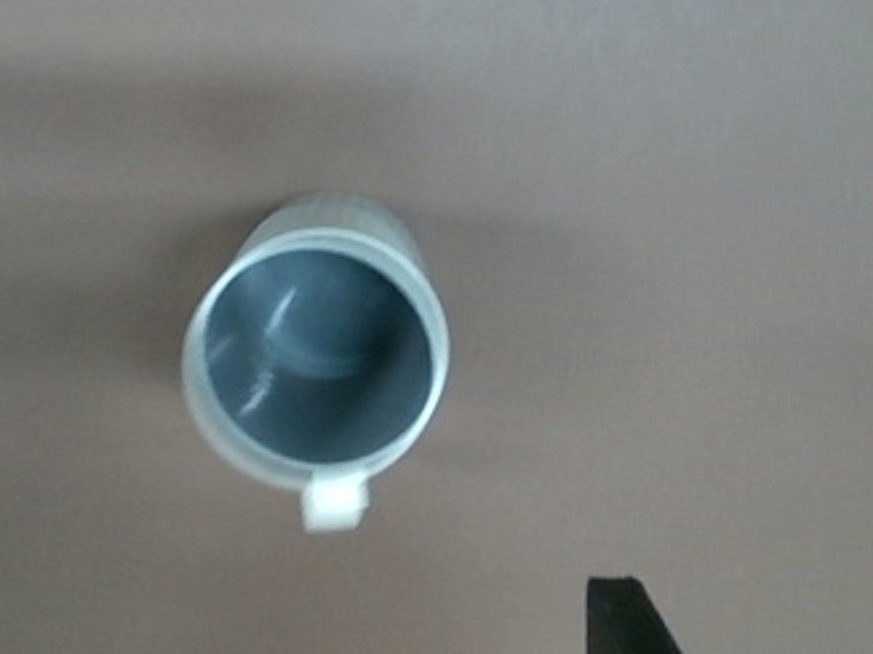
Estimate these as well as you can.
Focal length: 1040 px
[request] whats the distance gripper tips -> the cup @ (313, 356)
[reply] 10.1 in.
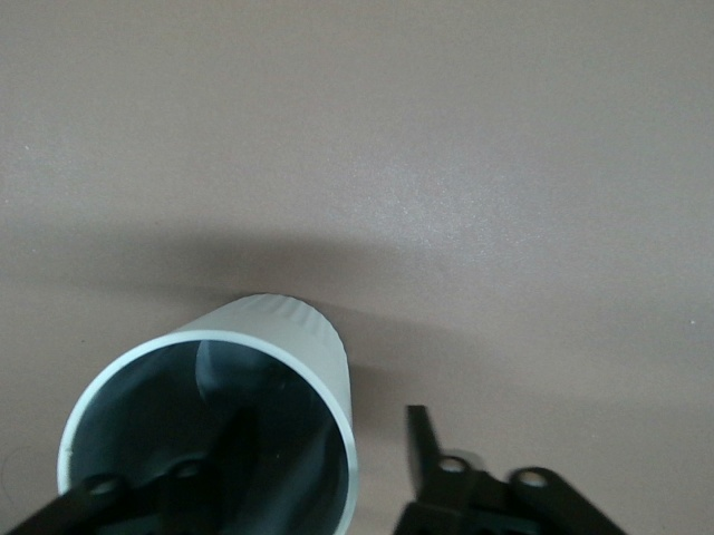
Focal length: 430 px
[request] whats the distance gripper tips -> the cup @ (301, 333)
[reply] 1.5 in.
